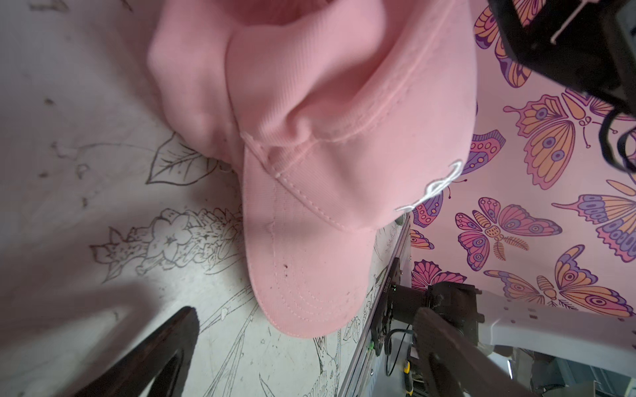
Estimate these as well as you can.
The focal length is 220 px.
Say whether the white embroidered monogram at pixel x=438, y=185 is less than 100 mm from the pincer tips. yes
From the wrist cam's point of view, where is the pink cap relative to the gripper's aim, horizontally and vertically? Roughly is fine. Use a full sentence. Getting the TCP in line with the pink cap takes 7 mm to the right and 82 mm up.
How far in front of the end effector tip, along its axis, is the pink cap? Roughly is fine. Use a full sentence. Projected onto the approach axis, the distance from the fingertips to the pink cap comes to 16 mm.
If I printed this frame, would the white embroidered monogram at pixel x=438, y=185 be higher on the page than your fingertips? Yes.
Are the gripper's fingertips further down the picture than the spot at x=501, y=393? No.
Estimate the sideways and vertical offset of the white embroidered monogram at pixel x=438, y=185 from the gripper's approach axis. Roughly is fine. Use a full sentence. Move the gripper 58 mm to the right and 47 mm up.
